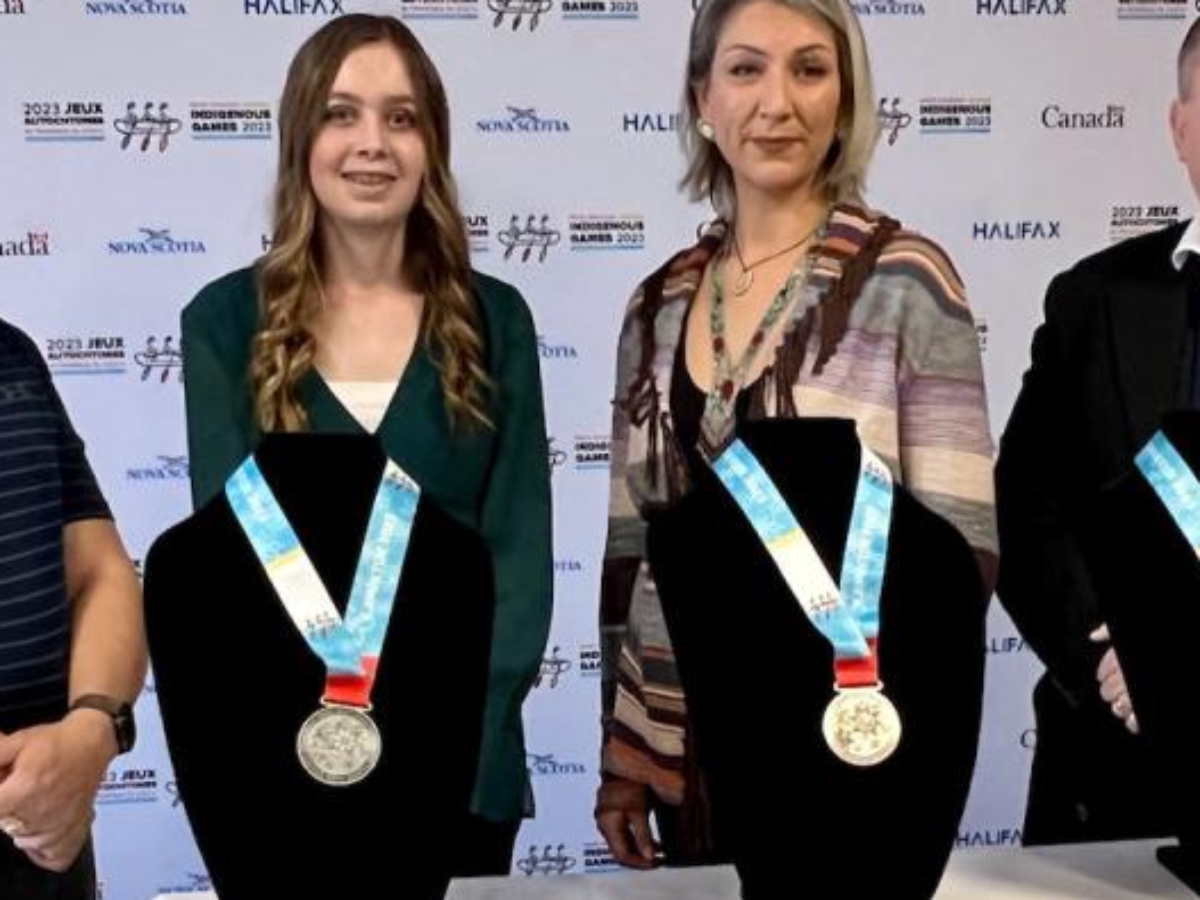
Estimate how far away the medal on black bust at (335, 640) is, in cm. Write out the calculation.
Edges: (385, 465), (376, 767)
True size ≈ 25.5 cm
Size in the image = √((385 − 376)² + (767 − 465)²) = 302 px
Focal length ≈ 1390 px
Distance = focal length × true size / size in the image = 1390 × 25.5 / 302 = 117.4 cm
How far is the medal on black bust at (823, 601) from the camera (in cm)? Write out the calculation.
Edges: (739, 439), (874, 767)
True size ≈ 31.0 cm
Size in the image = √((874 − 739)² + (767 − 439)²) = 355 px
Distance = focal length × true size / size in the image = 1390 × 31.0 / 355 = 121.4 cm
